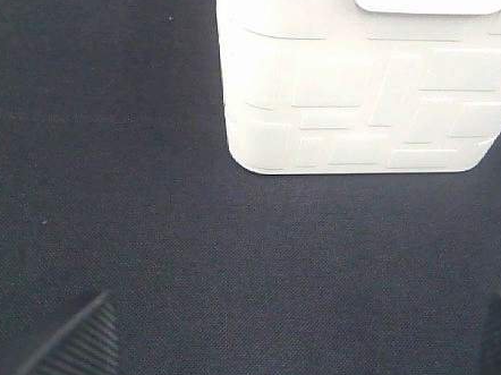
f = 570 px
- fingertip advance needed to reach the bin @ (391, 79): 26.0 cm.
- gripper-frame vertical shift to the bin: Up: 0.5 cm.
